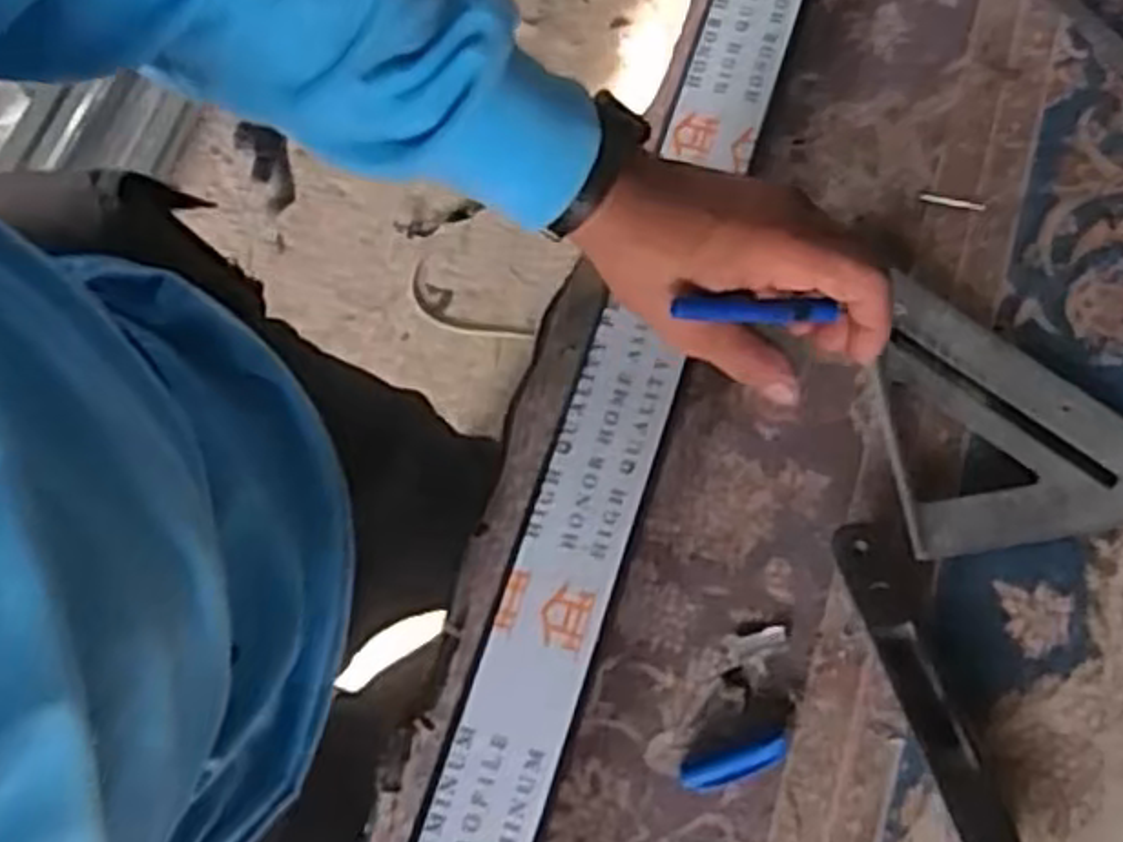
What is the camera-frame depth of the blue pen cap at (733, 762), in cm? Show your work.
Opposite edges: (677, 779), (788, 748)
Real size parallel to the image plane ~ 5.6 cm
Size in the image = sqrt((788 - 677)**2 + (779 - 748)**2) = 115 px
Focal length ~ 1120 px
Depth = focal length * real size / size in the image = 1120 * 5.6 / 115 = 54.5 cm
